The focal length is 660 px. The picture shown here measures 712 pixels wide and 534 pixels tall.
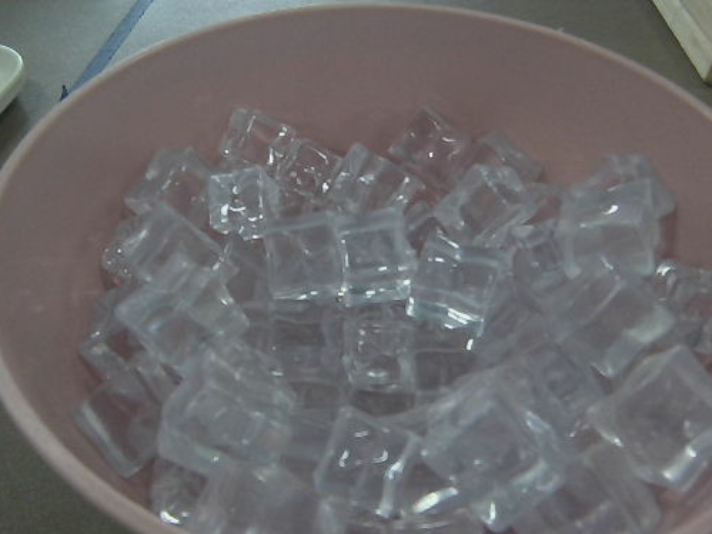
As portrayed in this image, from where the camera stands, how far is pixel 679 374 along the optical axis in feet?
0.519

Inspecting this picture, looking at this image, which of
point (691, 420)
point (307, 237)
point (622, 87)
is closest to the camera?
point (691, 420)

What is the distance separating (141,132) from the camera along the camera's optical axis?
214 mm

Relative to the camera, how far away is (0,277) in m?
0.149

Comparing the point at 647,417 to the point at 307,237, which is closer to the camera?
the point at 647,417

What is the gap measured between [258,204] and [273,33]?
7.3 cm

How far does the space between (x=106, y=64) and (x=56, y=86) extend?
3.3 centimetres

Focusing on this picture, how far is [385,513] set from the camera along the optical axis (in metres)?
0.145

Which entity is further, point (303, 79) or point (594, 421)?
point (303, 79)

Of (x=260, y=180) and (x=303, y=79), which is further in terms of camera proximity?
(x=303, y=79)

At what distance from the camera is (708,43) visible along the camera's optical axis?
0.399 m

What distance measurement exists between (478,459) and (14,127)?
0.305m

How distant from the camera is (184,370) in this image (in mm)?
169

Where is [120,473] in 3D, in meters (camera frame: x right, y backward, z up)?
(-0.056, -0.155, -0.049)

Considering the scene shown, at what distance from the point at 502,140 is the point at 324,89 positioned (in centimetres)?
6.8

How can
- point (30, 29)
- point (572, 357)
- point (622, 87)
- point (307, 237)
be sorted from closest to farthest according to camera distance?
1. point (572, 357)
2. point (307, 237)
3. point (622, 87)
4. point (30, 29)

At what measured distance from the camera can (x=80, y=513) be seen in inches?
8.07

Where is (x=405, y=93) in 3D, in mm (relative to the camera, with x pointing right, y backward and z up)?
(19, -252, 65)

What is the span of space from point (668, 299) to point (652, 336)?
18mm

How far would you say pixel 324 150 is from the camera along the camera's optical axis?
23.0 cm

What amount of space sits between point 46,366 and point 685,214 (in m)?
0.189

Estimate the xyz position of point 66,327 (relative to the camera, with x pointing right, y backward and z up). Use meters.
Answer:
(-0.077, -0.175, -0.016)

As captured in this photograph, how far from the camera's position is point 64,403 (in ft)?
0.511
